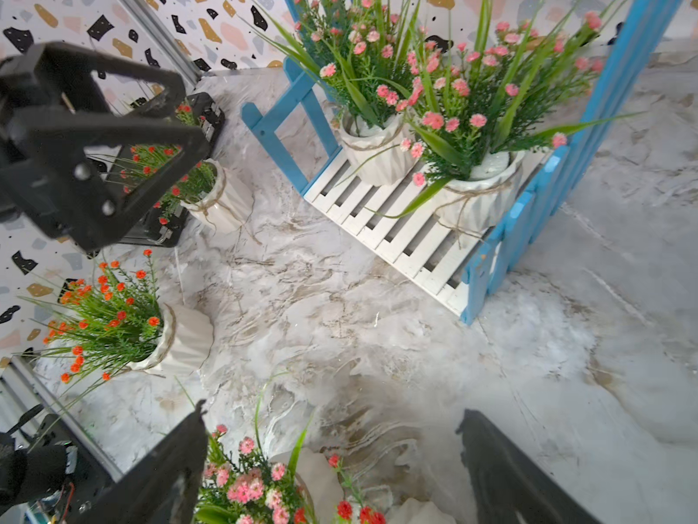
How much distance separates the camera from pixel column 3, row 214? Measure in cm. Answer in a sentence. -> The depth is 14.2 cm.
closer one? pixel column 203, row 52 / pixel column 515, row 40
Answer in a sentence. -> It looks like pixel column 515, row 40 is nearer.
What's the camera's distance to pixel column 96, row 326? Measure in cm. Tell me briefly. -> 31.1 cm.
Pixel column 121, row 361 is it farther from camera than pixel column 179, row 171? (Y/N) -> Y.
Camera distance of pixel column 13, row 97? Measure in cm. Tell me briefly. -> Somewhere near 13.9 cm.
How much distance lies between pixel column 179, row 171 and pixel column 13, row 97, point to point? Measure in cm. Tell me briefly. -> Roughly 8.0 cm in a straight line.
how far is pixel column 96, row 326 from pixel column 515, row 40 in real life
Measure in cm. Tell me briefly. -> Around 47.1 cm.
